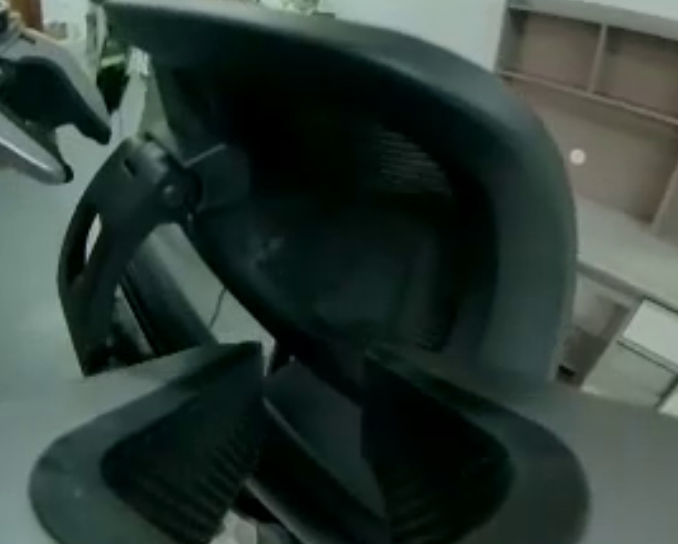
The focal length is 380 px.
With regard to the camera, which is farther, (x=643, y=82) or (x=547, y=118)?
(x=547, y=118)

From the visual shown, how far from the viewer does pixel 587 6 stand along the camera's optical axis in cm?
89.3

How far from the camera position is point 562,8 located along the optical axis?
36.88 inches

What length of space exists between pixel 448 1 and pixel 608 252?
109.0 cm

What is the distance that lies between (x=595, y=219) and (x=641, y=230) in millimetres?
160

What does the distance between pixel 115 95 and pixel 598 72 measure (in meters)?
1.84

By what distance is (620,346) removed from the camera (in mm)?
925

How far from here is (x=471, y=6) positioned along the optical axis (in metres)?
1.20

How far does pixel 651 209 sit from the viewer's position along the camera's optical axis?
1.07 m

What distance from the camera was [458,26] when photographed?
4.162ft

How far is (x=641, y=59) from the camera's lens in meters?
0.89

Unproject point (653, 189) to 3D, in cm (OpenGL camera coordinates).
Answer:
(101.3, 20.1, -104.2)

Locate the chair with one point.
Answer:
(379, 207)

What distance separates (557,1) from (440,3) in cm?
49.3

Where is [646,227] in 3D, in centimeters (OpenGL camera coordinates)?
(98.8, 8.7, -107.7)

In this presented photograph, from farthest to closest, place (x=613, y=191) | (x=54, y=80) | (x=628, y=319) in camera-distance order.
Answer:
(x=613, y=191) > (x=628, y=319) > (x=54, y=80)

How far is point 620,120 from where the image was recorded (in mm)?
1020
